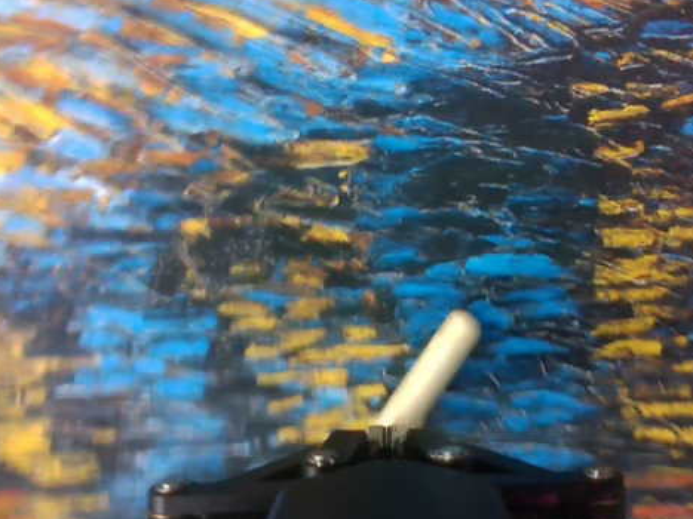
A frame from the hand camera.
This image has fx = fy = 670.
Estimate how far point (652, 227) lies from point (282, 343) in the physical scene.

6.2 inches

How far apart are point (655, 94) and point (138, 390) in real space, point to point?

9.6 inches

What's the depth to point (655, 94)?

10.2 inches

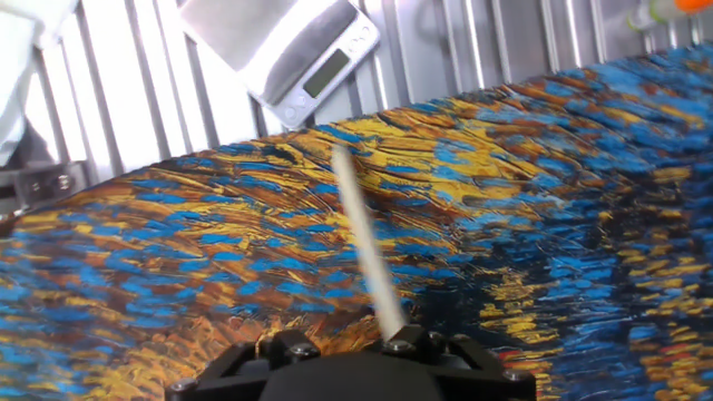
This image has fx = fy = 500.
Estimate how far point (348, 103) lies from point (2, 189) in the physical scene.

10.1 inches

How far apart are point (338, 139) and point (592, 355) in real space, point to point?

11.2 inches

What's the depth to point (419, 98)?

15.9 inches

